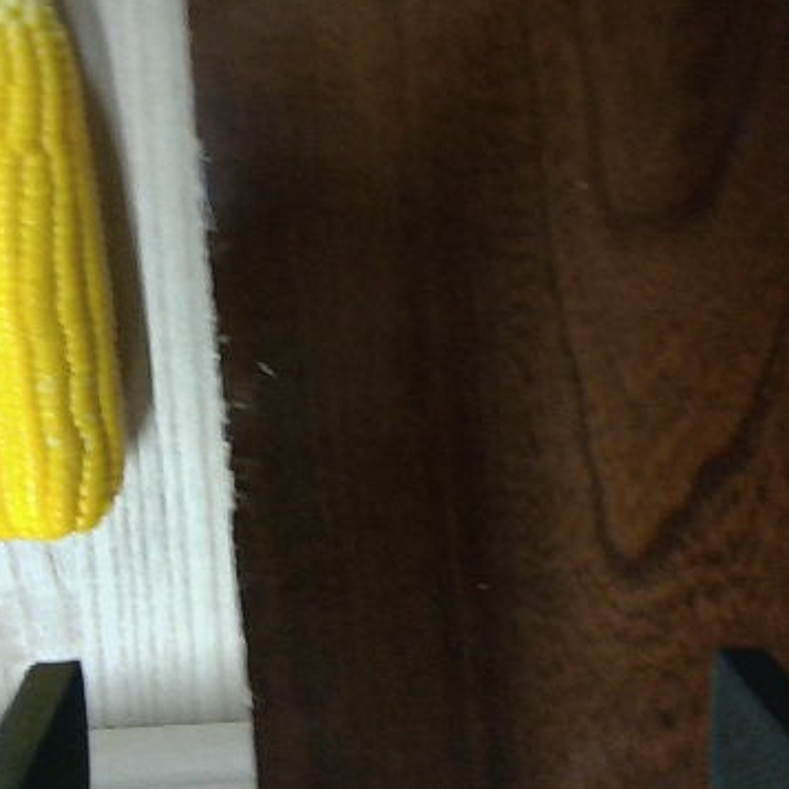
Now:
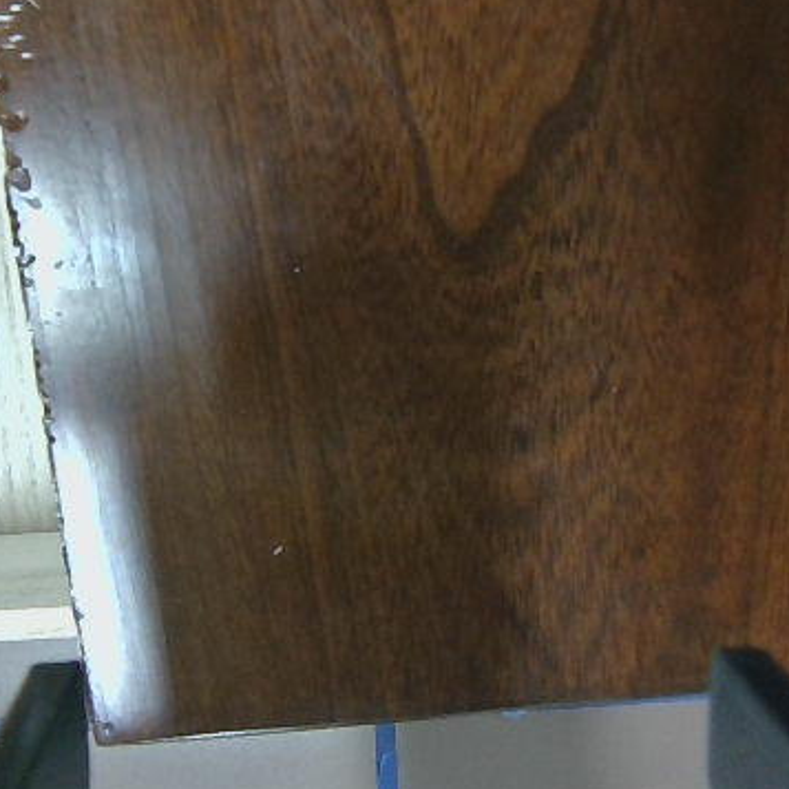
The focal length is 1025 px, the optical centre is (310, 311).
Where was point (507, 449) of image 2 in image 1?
[654, 728]
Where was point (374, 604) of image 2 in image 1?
out of view
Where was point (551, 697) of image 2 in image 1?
out of view
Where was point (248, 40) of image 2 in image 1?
[454, 401]
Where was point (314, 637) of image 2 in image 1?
out of view
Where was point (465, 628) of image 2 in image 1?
out of view
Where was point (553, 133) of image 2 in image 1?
[715, 477]
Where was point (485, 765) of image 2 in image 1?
out of view
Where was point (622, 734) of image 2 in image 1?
out of view
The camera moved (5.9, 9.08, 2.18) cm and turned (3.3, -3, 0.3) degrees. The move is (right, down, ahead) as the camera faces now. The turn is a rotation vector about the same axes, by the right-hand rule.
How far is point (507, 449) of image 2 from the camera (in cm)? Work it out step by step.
Match in image 1: (654, 728)
Lens distortion: small
With the camera's turn undone = (654, 728) rotated by (-3.3, 3, -0.3) degrees = (727, 806)
Disparity in y = 806 - 449 = 357 px
Pixels from centre = 806 - 311 = 495 px
Depth = (focal length · move down - pixels from centre · move ahead) / disparity = (1025 · 9.08 - 495 · 2.18) / 357 = (9307 - 1079.1) / 357 = 8227.9 / 357 = 23.0 cm
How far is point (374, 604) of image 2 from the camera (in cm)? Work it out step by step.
Match in image 1: out of view, so can't triangulate
Depth ≈ 23.9 cm
